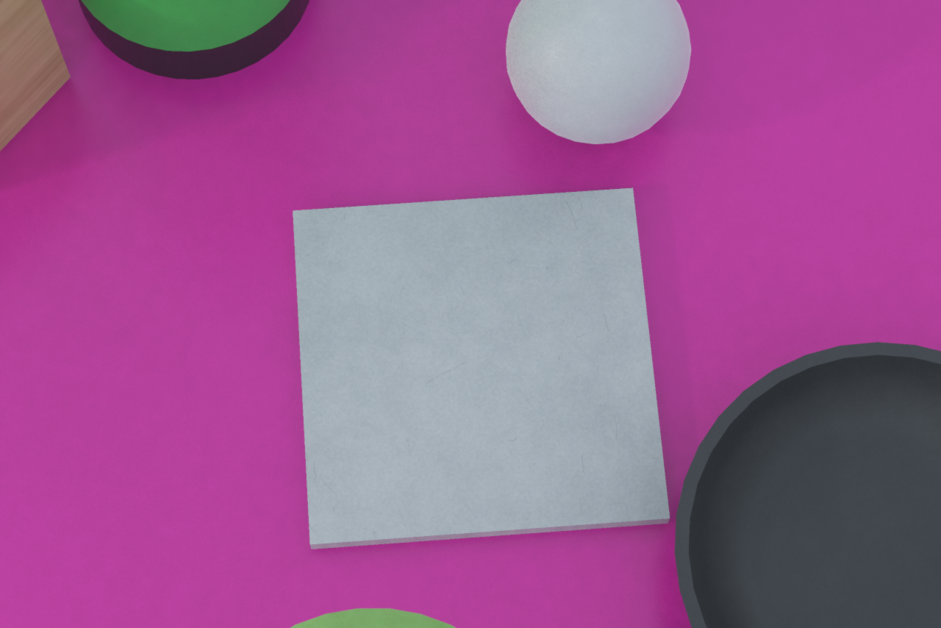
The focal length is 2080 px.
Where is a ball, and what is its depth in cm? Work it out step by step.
Location: (598, 65)
Opposite edges: (508, 72), (687, 72)
Span in pixels = 687 - 508 = 179 px
Real span ≈ 4.1 cm
Distance from the camera = focal length * real span / span in pixels = 2080 * 4.1 / 179 = 47.6 cm
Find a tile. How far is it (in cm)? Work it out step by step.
Location: (476, 369)
Opposite edges: (302, 379), (651, 355)
Span in pixels = sqrt((651 - 302)^2 + (379 - 355)^2) = 350 px
Real span ≈ 8.0 cm
Distance from the camera = focal length * real span / span in pixels = 2080 * 8.0 / 350 = 47.5 cm
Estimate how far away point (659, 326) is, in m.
0.48
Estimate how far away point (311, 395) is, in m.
0.47
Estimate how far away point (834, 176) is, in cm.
49.5
